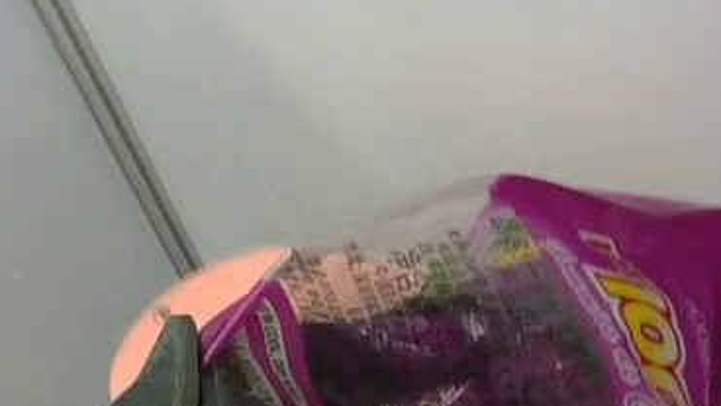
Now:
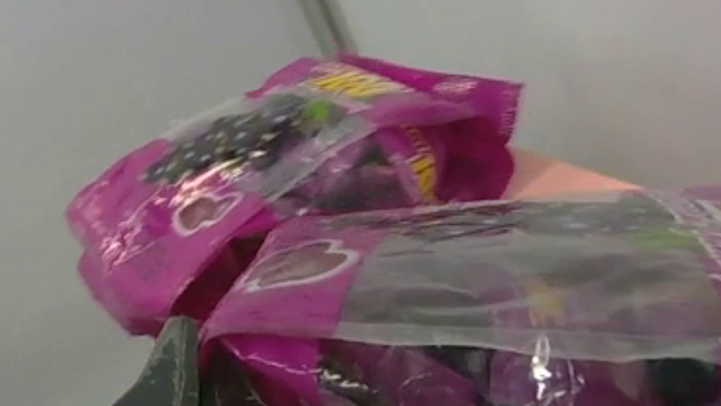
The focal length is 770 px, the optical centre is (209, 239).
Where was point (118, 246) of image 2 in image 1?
hidden
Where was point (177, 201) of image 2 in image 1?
hidden
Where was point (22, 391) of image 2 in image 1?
out of view
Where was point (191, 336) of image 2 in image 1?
on the gripper
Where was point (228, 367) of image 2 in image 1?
on the gripper
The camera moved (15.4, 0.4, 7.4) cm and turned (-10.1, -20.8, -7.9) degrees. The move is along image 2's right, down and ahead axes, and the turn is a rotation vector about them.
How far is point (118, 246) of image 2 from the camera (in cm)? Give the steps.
Match in image 1: hidden, so can't triangulate
Depth ≈ 32.6 cm
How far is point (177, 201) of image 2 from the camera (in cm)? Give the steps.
Match in image 1: hidden, so can't triangulate
Depth ≈ 31.8 cm
